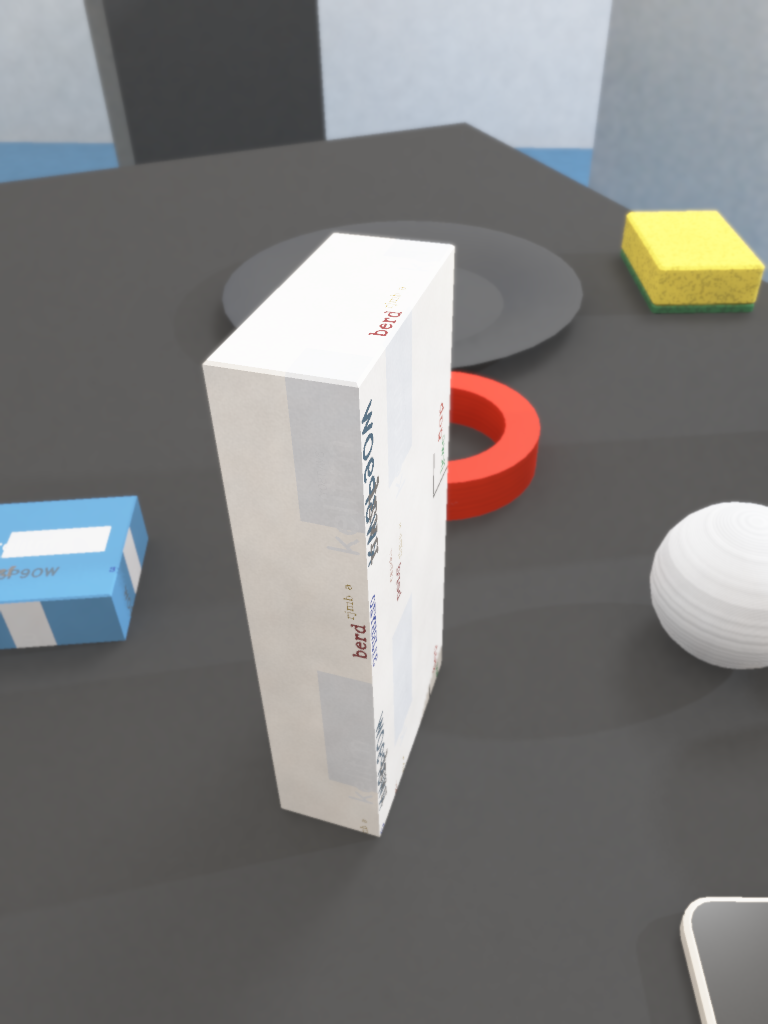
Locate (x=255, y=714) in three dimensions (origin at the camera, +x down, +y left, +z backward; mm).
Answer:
(81, 51, -332)

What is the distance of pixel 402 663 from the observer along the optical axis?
0.272 metres

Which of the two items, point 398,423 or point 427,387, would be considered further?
point 427,387

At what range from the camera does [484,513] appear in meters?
0.427

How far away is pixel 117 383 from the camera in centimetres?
54.1

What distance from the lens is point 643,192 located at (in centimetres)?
171.6

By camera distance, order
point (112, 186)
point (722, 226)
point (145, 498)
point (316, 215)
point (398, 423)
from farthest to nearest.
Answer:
point (112, 186), point (316, 215), point (722, 226), point (145, 498), point (398, 423)

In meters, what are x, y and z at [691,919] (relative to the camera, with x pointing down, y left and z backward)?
(0.126, -0.095, -0.257)

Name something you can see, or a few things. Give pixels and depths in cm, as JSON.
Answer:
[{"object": "box", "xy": [341, 511], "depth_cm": 20.0}]

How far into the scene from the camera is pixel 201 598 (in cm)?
38.4

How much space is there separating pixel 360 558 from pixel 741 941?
6.71 inches

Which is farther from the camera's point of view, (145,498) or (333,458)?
(145,498)

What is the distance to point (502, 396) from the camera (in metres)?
0.471

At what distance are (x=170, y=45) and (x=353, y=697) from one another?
90.51 inches

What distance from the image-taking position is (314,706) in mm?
253

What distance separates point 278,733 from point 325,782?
0.084 ft

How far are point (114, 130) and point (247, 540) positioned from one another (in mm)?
2768

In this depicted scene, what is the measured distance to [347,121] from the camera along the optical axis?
3641 millimetres
